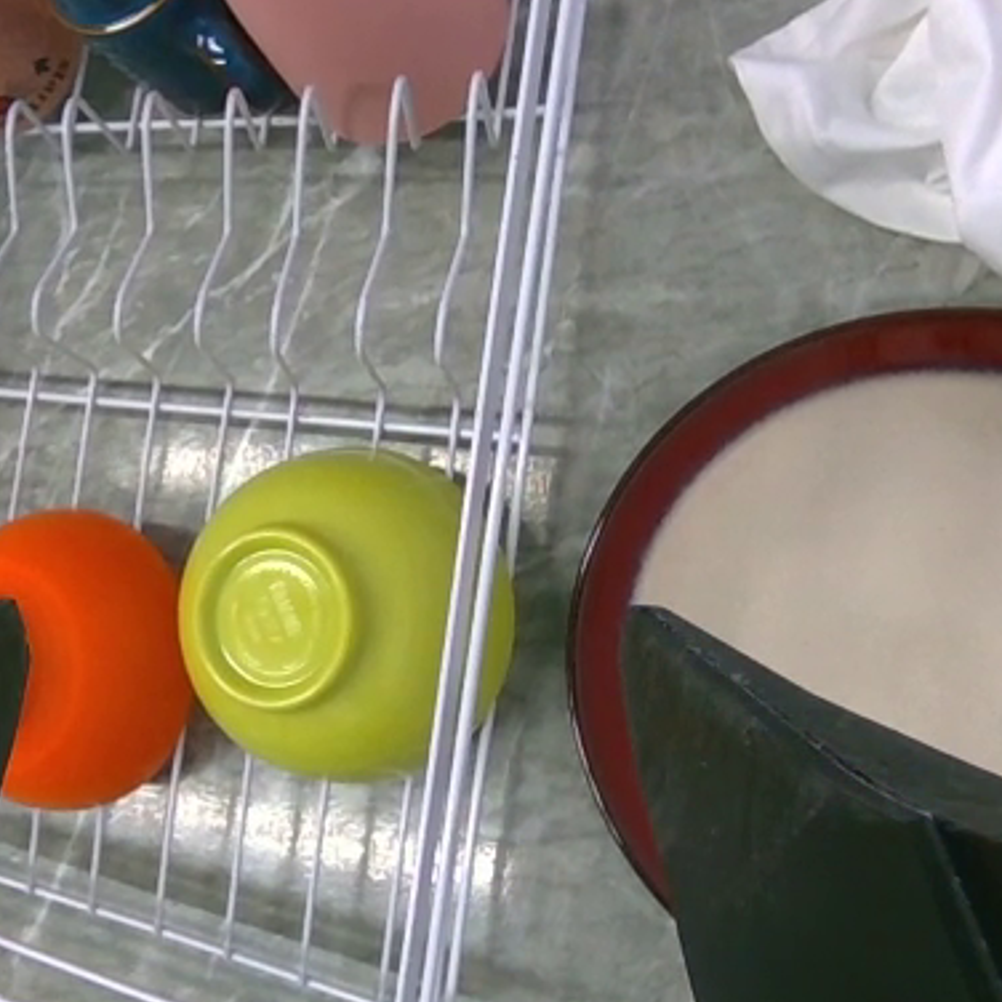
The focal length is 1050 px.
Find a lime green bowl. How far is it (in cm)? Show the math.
Pixel: (318, 576)
Opposite edges: (292, 768), (334, 451)
Span in pixels = sqrt((334 - 292)**2 + (768 - 451)**2) = 320 px
True span ~ 9.8 cm
Depth = focal length * true span / span in pixels = 1050 * 9.8 / 320 = 32.2 cm
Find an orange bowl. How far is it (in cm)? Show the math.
Pixel: (105, 715)
Opposite edges: (13, 524), (137, 784)
Span in pixels = sqrt((137 - 13)**2 + (784 - 524)**2) = 288 px
True span ~ 10.3 cm
Depth = focal length * true span / span in pixels = 1050 * 10.3 / 288 = 37.6 cm
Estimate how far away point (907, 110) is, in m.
0.297
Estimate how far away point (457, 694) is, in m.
0.269
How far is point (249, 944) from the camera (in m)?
0.388
